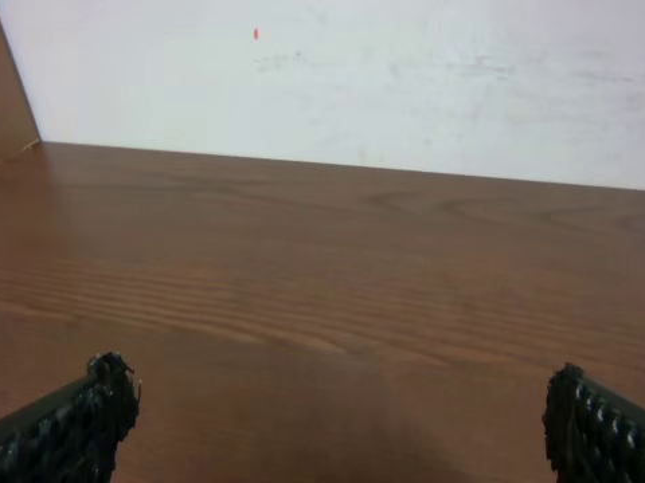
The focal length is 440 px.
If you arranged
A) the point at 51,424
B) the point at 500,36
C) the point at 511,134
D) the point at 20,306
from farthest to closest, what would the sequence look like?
the point at 511,134 → the point at 500,36 → the point at 20,306 → the point at 51,424

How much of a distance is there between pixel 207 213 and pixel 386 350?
0.27 meters

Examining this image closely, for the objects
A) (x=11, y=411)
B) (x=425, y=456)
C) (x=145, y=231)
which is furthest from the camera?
(x=145, y=231)

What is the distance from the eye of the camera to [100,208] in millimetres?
508

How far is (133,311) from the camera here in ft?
1.19

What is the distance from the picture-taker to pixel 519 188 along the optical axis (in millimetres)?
571

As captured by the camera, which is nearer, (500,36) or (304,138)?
(500,36)

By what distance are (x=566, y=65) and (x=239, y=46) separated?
1.332ft

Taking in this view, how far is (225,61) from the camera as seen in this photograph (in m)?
0.58

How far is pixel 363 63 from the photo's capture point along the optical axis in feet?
1.81

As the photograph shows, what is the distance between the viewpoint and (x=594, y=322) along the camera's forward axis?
0.35 meters

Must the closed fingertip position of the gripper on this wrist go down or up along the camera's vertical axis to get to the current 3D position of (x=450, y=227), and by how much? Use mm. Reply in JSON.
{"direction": "up", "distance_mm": 49}

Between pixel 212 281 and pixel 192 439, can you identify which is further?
pixel 212 281

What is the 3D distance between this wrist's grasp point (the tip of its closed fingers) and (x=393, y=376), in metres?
0.23

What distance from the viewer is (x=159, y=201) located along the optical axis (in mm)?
522

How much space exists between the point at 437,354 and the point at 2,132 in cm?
64.4

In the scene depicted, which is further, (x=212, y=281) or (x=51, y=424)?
(x=212, y=281)

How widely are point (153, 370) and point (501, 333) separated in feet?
0.87

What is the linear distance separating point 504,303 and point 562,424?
0.31 meters

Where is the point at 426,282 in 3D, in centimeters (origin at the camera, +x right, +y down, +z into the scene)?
(9.6, 3.8, 39.8)

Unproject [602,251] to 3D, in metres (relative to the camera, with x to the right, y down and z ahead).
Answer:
(0.295, 0.011, 0.446)

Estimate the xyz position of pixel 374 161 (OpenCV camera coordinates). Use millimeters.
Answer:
(73, -112, 613)

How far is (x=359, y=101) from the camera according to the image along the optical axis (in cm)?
57.5

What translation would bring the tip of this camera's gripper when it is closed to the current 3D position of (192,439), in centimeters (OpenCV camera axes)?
(-8.1, 8.6, 17.1)

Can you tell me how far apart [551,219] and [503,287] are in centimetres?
16.5

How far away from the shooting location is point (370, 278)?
403mm

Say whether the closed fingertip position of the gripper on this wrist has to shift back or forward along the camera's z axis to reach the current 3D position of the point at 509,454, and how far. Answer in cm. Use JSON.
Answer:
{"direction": "forward", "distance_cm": 16.2}
